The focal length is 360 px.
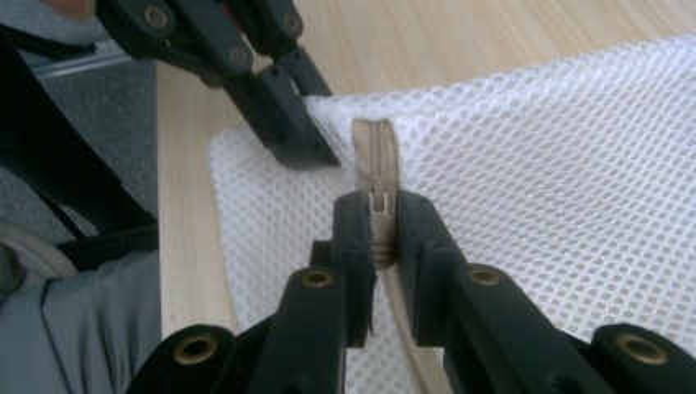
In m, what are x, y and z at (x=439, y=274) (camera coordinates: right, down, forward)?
(0.019, 0.016, 0.072)

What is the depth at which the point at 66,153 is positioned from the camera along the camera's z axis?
278 mm

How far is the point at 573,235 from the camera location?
0.457ft

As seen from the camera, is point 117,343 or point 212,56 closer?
point 212,56

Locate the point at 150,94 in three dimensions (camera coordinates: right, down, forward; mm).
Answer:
(-556, -289, 1001)

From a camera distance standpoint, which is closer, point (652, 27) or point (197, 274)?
point (197, 274)

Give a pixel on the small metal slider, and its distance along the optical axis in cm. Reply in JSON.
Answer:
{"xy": [378, 202], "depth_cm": 9.8}

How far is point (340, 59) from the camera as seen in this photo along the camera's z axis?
0.18 metres

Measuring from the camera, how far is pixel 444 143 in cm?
13.3

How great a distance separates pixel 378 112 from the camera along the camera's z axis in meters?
0.11

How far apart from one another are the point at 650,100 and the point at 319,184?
0.472 ft

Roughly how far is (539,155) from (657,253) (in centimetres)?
5.7

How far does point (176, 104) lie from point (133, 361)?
0.14 metres

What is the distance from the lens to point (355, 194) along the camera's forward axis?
9.7 centimetres

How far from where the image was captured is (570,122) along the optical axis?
0.14 metres

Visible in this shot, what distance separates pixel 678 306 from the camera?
0.420ft

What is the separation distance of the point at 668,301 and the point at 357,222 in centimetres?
12.7

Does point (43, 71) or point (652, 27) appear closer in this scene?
point (652, 27)
